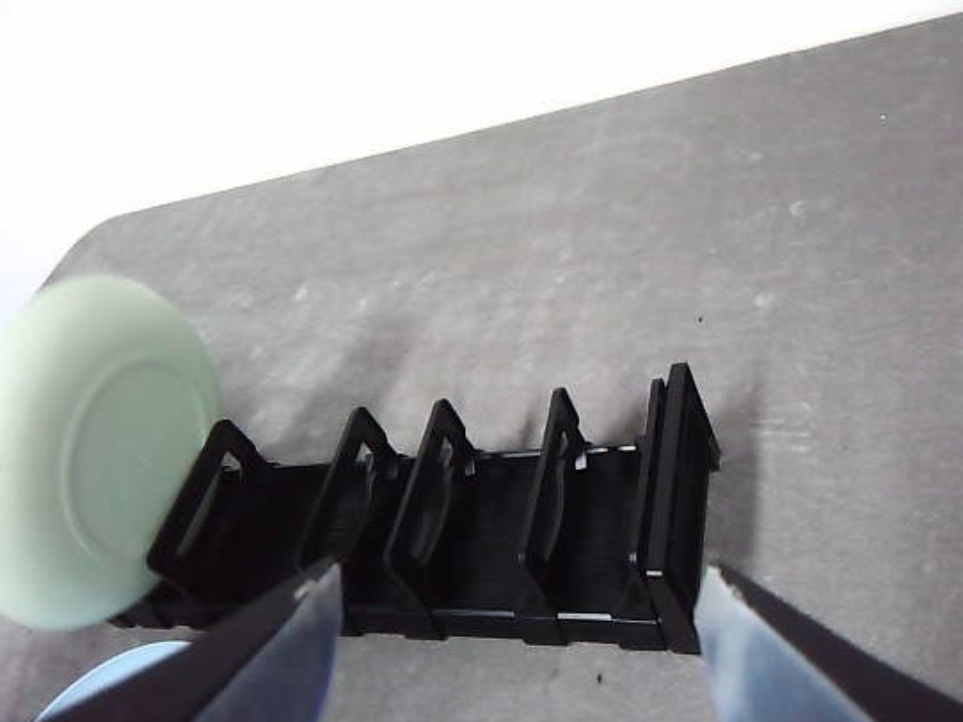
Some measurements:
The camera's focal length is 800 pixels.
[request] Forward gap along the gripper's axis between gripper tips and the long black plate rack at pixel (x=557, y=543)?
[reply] 25.6 centimetres
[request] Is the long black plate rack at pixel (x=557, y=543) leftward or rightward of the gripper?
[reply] Right
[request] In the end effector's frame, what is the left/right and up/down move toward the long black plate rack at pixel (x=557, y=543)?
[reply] Right by 1.9 centimetres, down by 13.9 centimetres
